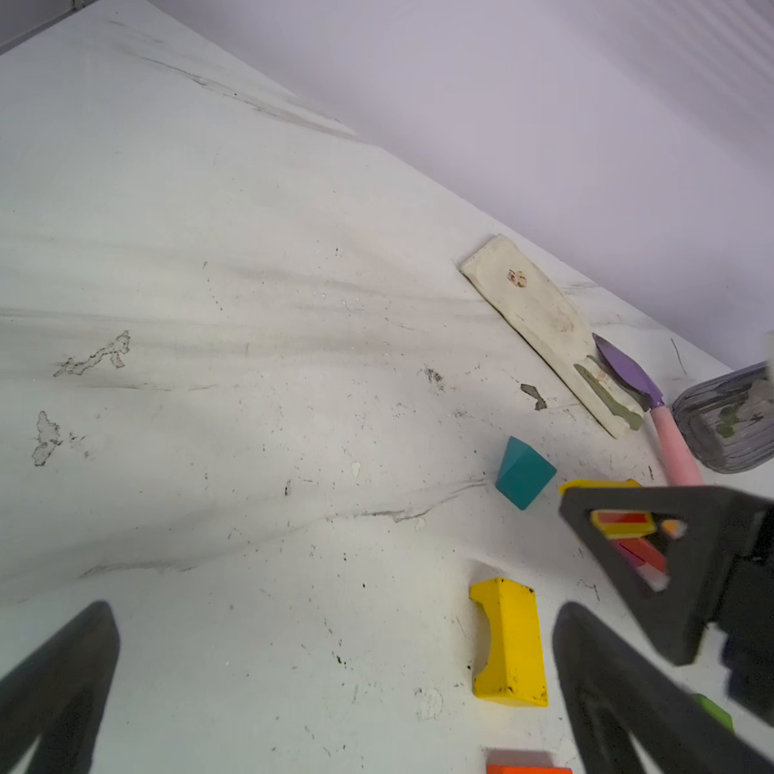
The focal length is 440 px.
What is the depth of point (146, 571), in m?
0.213
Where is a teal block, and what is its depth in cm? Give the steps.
Position in the image: (525, 474)
Edges: (502, 492), (535, 452)
Span in the image = sqrt((535 - 502)^2 + (492 - 452)^2) = 52 px
Actual span: about 3.9 cm
Distance = focal length * actual span / span in the image = 440 * 3.9 / 52 = 33.0 cm
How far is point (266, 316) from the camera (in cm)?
32.7
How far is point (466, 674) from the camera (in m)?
0.257
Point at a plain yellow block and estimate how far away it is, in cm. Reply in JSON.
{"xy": [512, 681], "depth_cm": 23.5}
